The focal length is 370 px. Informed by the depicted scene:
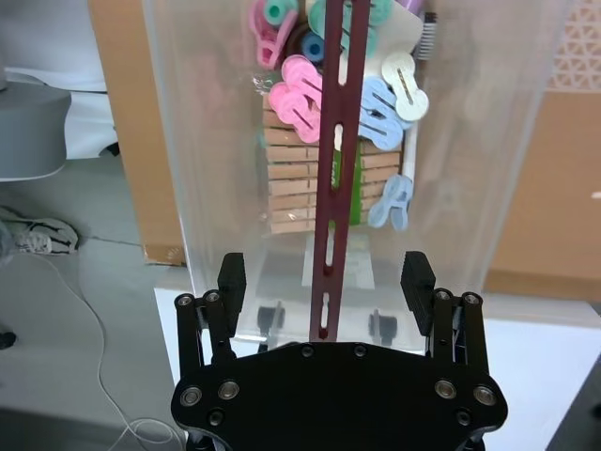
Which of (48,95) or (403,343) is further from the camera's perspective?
(48,95)

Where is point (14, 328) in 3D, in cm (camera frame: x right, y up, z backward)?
(-103.1, -37.1, -132.2)

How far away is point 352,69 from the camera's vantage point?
15.8 cm

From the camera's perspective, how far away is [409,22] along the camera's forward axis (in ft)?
0.886

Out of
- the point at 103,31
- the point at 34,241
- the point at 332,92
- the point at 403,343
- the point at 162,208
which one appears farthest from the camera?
the point at 34,241

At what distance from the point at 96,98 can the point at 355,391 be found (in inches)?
21.28

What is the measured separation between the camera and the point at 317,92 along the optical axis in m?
0.280

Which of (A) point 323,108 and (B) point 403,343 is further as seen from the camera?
(B) point 403,343

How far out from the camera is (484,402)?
0.343 feet

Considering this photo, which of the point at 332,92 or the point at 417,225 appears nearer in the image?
the point at 332,92

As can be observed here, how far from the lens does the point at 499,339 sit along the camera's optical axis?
0.404 metres

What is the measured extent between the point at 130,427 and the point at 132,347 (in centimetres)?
50.6

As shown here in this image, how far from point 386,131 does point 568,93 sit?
16.6 cm

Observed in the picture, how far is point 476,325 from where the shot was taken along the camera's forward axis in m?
0.141

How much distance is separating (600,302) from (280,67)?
0.425m

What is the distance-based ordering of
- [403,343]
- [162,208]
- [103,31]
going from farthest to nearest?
[162,208]
[103,31]
[403,343]

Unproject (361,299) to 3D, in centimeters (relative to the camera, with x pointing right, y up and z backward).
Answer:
(5.0, -5.9, -29.7)

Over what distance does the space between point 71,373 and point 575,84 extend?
171.9 cm

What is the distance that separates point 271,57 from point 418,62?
0.121 metres

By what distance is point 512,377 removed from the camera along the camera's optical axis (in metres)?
0.427

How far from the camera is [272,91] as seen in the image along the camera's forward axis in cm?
28.4

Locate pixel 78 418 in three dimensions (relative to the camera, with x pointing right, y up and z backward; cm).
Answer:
(-94.1, -82.2, -155.7)

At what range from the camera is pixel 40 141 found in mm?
370
